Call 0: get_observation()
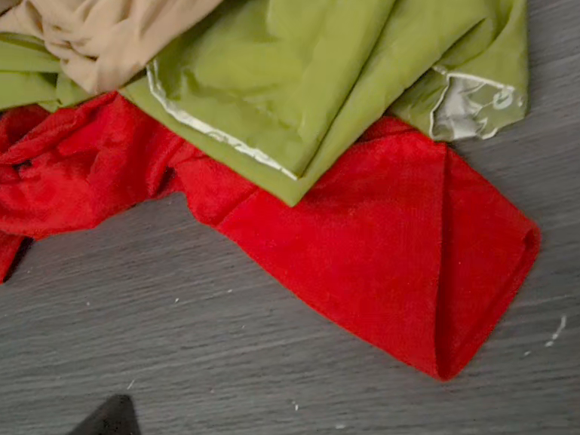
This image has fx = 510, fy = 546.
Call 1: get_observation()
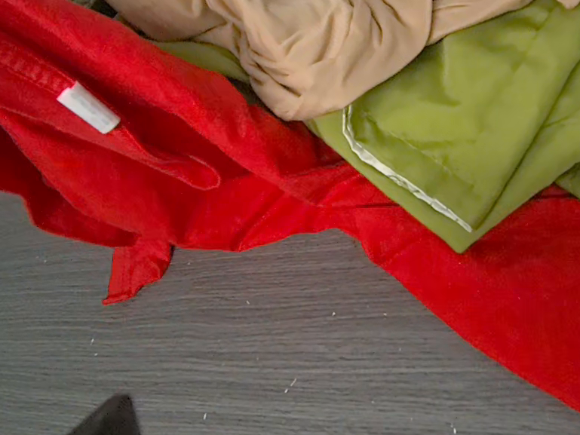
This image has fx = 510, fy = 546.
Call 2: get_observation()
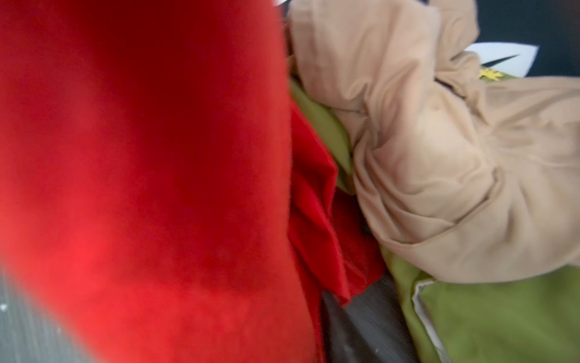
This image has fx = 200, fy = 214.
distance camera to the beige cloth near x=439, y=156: 4 inches
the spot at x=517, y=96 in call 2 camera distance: 7 inches
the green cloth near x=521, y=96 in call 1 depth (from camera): 9 inches
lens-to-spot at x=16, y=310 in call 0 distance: 14 inches
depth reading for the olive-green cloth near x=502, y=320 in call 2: 4 inches
